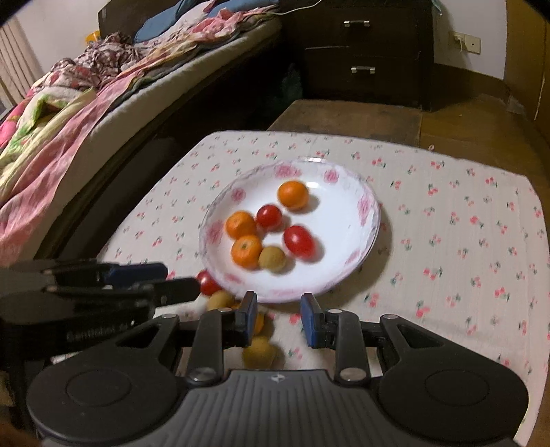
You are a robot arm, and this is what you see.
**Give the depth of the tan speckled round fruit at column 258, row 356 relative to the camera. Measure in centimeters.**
Depth: 19.1 centimeters.

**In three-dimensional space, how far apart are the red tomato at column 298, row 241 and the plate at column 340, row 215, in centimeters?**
Approximately 6.5 centimeters.

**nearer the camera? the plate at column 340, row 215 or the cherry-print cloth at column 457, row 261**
The cherry-print cloth, by the look of it.

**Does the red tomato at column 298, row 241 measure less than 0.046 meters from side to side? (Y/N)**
Y

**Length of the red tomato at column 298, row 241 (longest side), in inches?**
Approximately 1.4 inches.

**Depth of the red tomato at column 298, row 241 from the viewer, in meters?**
0.238 meters from the camera.

